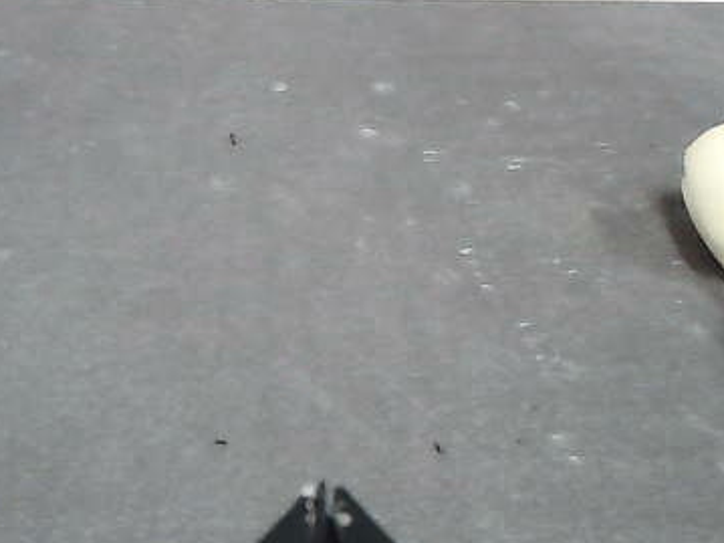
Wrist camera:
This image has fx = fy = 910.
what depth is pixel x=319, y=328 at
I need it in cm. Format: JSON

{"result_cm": 35.6}

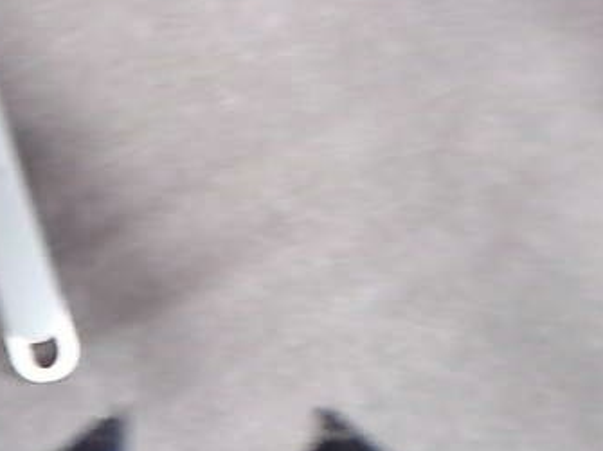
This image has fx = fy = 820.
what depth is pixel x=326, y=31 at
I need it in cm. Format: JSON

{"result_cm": 32.8}

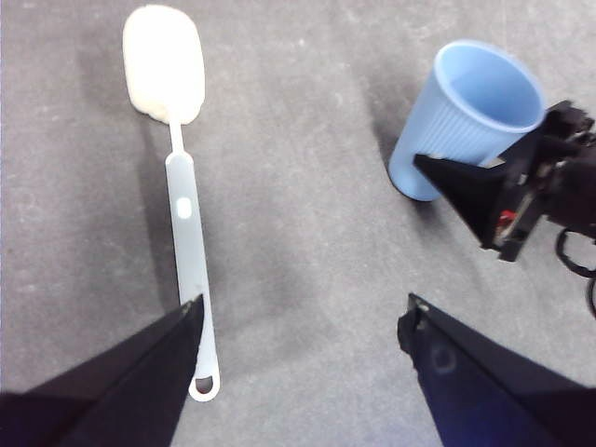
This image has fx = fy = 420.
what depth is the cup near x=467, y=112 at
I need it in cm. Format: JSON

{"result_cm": 27.6}

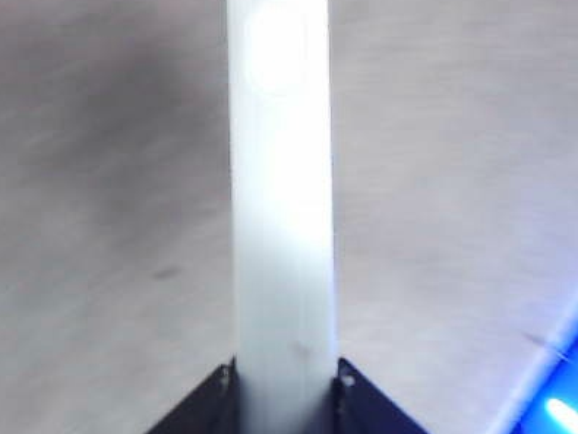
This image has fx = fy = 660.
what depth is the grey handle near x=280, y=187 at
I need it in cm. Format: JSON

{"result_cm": 11.5}

